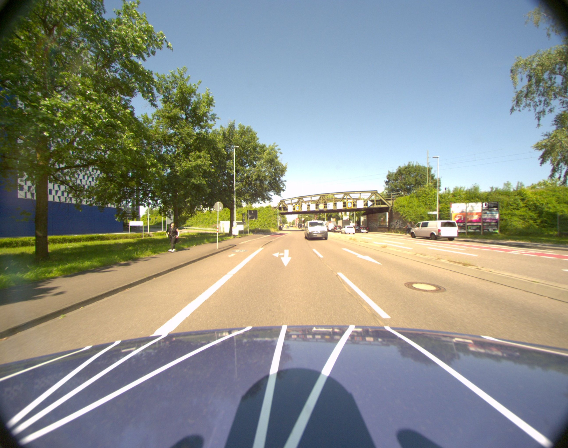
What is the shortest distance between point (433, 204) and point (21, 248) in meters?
44.5

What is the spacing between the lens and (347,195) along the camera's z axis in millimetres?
43253

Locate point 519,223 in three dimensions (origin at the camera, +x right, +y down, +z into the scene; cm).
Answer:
(2770, -31, 2354)

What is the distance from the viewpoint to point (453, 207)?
2399 centimetres

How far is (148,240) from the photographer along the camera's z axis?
67.8 ft

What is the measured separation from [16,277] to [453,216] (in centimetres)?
3387

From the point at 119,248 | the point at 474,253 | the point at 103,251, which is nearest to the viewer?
the point at 474,253

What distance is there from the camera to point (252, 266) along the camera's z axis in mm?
8034

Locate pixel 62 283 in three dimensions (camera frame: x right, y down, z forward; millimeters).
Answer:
(-6178, 1598, 5532)

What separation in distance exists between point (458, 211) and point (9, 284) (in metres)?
33.5

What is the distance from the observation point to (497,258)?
947 cm

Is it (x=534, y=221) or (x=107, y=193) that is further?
(x=534, y=221)

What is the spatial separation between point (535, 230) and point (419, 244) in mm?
16293

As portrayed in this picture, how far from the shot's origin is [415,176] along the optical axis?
159ft

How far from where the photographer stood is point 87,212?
31309 millimetres

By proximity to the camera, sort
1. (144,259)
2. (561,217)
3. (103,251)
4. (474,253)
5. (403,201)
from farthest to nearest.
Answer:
(403,201) → (561,217) → (103,251) → (474,253) → (144,259)

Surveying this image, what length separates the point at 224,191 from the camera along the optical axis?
27.8m

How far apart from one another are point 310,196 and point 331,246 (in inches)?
1400

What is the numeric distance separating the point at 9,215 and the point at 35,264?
83.6 feet

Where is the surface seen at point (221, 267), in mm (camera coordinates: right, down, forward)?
(-2565, 1672, 8012)

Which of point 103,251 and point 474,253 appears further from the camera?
point 103,251

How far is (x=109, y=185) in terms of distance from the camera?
14.9 meters

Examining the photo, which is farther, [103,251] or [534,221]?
[534,221]
